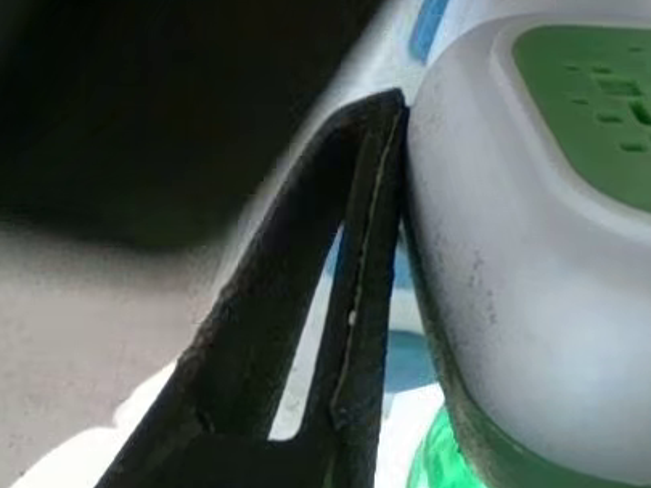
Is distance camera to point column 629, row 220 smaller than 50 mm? no
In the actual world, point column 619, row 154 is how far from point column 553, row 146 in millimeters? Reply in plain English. I get 6 mm.
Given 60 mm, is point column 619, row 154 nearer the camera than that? no
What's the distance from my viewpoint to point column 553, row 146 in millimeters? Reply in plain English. It's roughly 96 mm from the lens.
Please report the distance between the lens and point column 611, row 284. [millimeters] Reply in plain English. About 85 mm from the camera.
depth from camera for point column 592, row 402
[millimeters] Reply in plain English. That's 85 mm.
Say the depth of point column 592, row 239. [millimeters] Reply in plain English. 87 mm, roughly.
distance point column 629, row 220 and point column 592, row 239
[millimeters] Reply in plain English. Around 4 mm, point to point.
